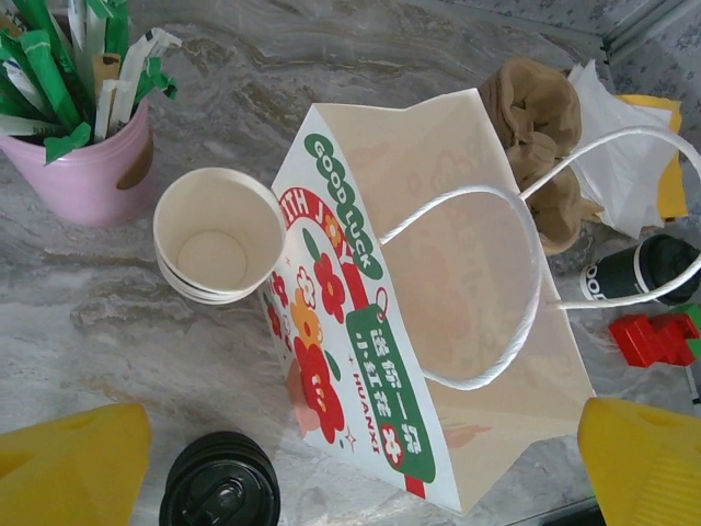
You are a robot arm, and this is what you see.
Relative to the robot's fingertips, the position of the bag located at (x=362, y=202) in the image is higher.
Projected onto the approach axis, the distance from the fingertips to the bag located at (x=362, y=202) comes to 0.13 m.
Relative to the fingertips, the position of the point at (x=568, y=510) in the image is lower.
